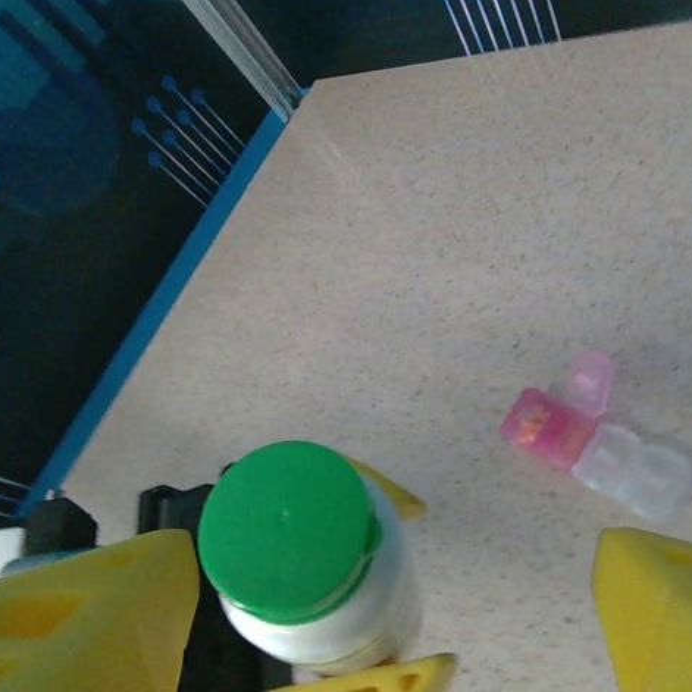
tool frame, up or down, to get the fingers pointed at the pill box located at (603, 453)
down
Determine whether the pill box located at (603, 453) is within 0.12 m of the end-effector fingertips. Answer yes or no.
no
